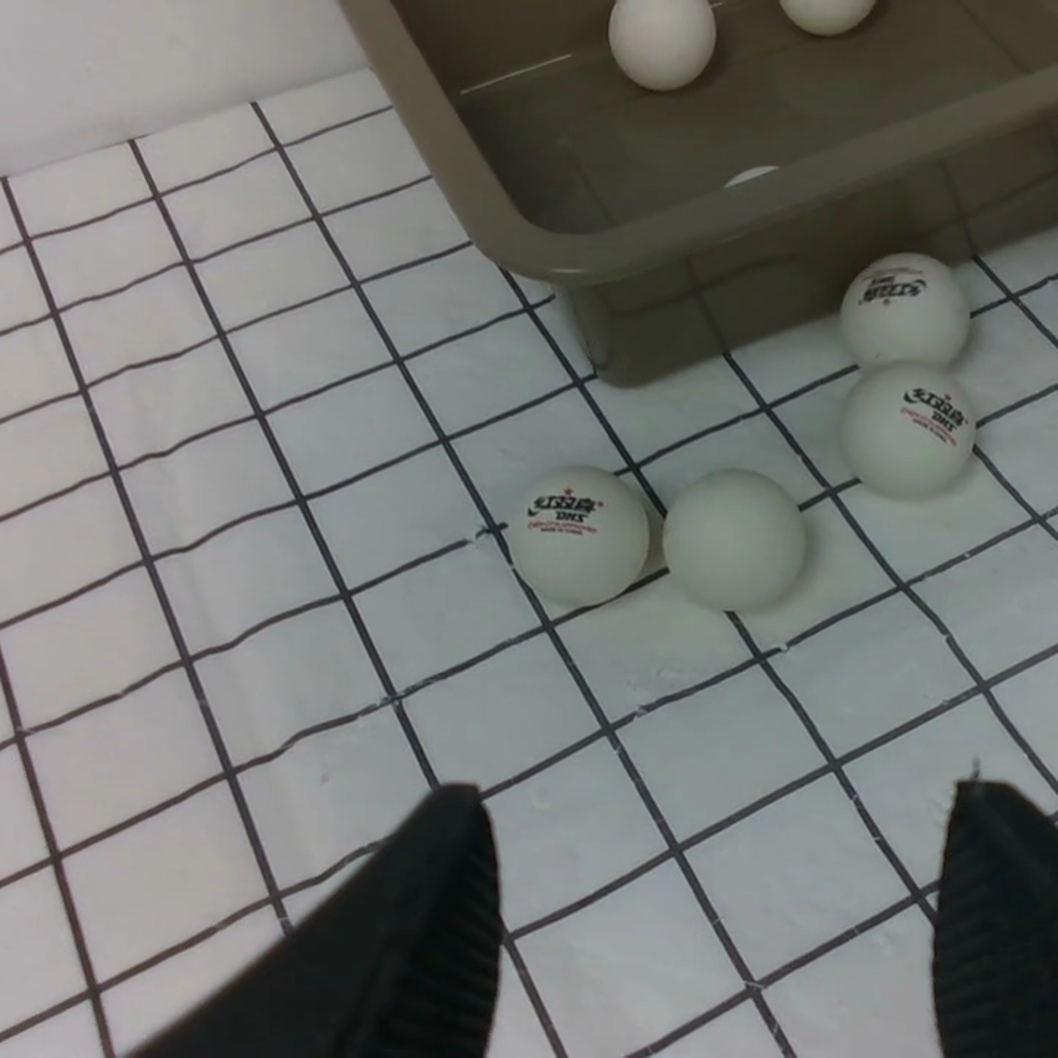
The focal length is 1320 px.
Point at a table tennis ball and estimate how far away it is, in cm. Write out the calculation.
Position in the image: (907, 306)
Edge pixels: (840, 313), (966, 308)
Apparent size = sqrt((966 - 840)**2 + (313 - 308)**2) = 126 px
Physical size ~ 3.9 cm
Distance = focal length * physical size / apparent size = 1320 * 3.9 / 126 = 40.9 cm
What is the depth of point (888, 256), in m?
0.424
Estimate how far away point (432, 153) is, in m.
0.362
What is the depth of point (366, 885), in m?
0.095
